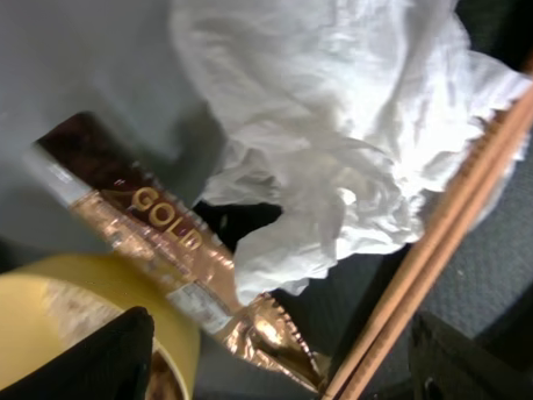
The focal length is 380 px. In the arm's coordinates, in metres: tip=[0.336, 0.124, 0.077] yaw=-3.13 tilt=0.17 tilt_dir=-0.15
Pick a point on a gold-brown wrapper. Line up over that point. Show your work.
Gold-brown wrapper: pixel (153, 230)
Spot straight below the gripper: (290, 271)
Error right in the image ≈ -0.056 m
Error up in the image ≈ -0.003 m
Image right, in the arm's axes = (cos(yaw), sin(yaw)) = (cos(-3.13), sin(-3.13)) = (-1.000, -0.012)
Image up, in the arm's axes = (-sin(yaw), cos(yaw)) = (0.012, -1.000)
Move = error right × image right + error up × image up = -0.056 × (-1.000, -0.012) + (-0.003) × (0.012, -1.000) = (0.056, 0.004) m
Target = tip + move = (0.336, 0.124) + (0.056, 0.004) = (0.392, 0.128) m
Length of the move = √(0.056² + 0.004²) = 0.056 m
Lined up before the move (within 0.02 m)? 0.056 ≥ 0.02, so no
